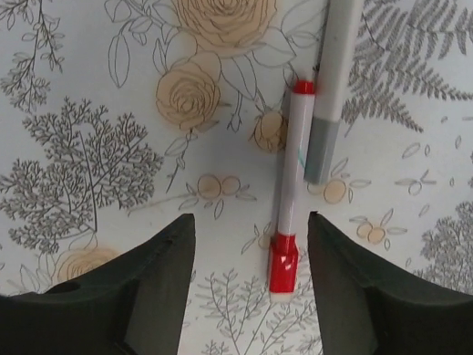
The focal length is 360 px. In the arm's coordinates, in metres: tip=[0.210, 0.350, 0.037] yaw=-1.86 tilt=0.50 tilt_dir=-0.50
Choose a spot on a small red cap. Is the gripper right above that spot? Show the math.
Small red cap: at (303, 88)
Spot straight below the gripper: (246, 195)
Error right in the image ~ 0.023 m
Error up in the image ~ 0.051 m
Image right, in the arm's axes = (cos(yaw), sin(yaw)) = (cos(-1.86), sin(-1.86)) = (-0.285, -0.958)
Image up, in the arm's axes = (-sin(yaw), cos(yaw)) = (0.958, -0.285)
Move = error right * image right + error up * image up = 0.023 * (-0.285, -0.958) + 0.051 * (0.958, -0.285) = (0.042, -0.037) m
Goal = tip + move = (0.210, 0.350) + (0.042, -0.037) = (0.252, 0.313) m
Length of the move = sqrt(0.042**2 + (-0.037)**2) = 0.056 m
Lined up (within 0.02 m)? 0.056 >= 0.02, so no
